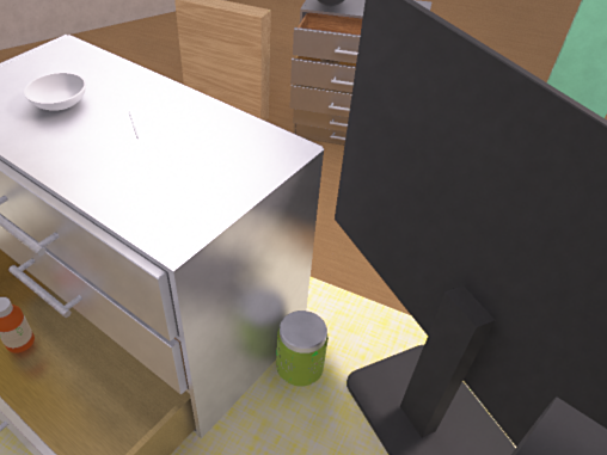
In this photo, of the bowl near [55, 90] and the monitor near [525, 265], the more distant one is the bowl.
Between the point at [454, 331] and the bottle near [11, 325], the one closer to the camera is the point at [454, 331].
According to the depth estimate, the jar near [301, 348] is 78.1 centimetres from the camera.
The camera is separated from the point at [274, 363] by 88.0 centimetres.
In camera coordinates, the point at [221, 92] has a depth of 286.5 centimetres.
